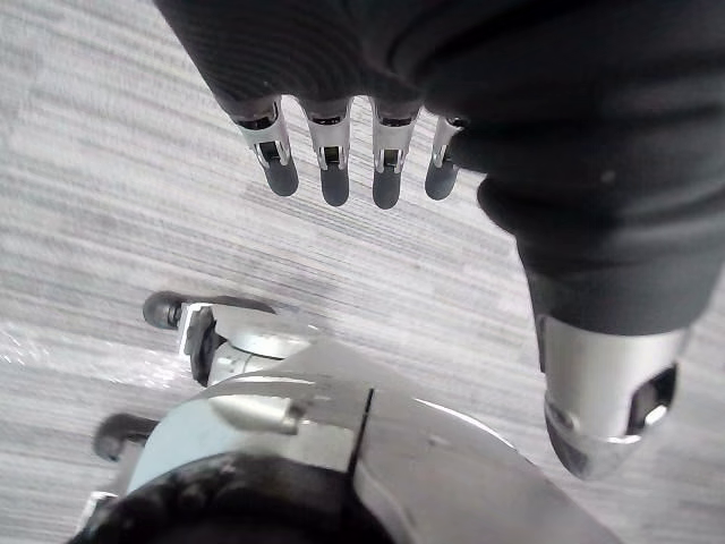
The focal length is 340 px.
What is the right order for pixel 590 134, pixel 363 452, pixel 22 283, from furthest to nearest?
pixel 22 283, pixel 363 452, pixel 590 134

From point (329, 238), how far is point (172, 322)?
0.269m

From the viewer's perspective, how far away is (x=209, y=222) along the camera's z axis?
0.535 metres

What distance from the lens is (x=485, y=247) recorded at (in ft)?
2.144

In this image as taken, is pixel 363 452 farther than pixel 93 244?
No

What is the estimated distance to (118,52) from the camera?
19.42 inches

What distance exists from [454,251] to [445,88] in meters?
0.592

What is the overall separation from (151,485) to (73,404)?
0.566 metres

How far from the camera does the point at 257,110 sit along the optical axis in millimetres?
108

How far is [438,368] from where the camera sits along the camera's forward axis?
63.0cm

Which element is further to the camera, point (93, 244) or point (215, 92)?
point (93, 244)

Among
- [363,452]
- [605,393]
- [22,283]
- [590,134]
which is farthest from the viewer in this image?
[22,283]

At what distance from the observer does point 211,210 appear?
0.534 meters

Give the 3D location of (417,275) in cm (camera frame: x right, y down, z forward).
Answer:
(8.1, -1.1, 61.5)

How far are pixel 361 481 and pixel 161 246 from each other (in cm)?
53.8

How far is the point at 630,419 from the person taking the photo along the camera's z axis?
8.3 cm

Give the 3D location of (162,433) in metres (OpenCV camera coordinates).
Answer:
(-0.084, 0.060, 0.138)

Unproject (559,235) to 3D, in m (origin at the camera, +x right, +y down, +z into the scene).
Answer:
(0.034, -0.009, 0.063)

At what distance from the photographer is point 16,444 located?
0.487m

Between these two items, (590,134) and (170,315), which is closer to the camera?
(590,134)

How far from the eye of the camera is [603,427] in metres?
0.086

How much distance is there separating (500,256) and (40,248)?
0.737 meters

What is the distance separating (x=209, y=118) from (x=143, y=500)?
0.561m
